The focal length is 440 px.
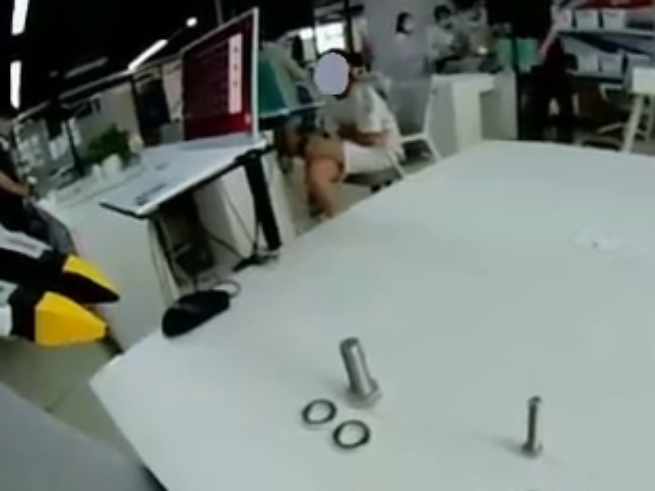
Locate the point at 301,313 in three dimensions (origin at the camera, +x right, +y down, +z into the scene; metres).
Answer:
(-0.034, 0.086, 0.566)

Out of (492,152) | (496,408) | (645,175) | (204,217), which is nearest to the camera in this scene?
(496,408)

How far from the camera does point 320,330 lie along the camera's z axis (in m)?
0.520

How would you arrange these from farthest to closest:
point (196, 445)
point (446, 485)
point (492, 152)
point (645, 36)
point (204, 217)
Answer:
point (645, 36) → point (204, 217) → point (492, 152) → point (196, 445) → point (446, 485)

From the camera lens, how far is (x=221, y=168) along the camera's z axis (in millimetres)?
733

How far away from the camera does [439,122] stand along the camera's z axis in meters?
3.709

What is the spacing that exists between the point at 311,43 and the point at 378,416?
5.789 metres

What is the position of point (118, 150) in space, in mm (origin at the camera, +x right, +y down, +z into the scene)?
(-1549, -726, 2957)

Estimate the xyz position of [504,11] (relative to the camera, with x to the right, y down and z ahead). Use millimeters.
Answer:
(1713, -2593, 4037)

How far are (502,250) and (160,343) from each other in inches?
19.88

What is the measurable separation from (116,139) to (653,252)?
11.073 ft

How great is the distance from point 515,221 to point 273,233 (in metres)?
0.576

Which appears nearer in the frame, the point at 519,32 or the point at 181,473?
the point at 181,473

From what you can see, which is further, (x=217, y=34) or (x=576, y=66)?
(x=576, y=66)

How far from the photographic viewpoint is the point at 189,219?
2588 millimetres

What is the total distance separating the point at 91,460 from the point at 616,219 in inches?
32.26

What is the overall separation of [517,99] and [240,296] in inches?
155.21

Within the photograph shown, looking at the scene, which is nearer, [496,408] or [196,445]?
[496,408]

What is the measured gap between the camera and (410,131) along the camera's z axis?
299.9 centimetres

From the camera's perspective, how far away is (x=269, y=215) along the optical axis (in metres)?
1.036

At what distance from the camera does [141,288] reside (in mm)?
2066

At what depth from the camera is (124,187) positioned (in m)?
0.903

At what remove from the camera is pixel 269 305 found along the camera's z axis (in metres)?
0.605
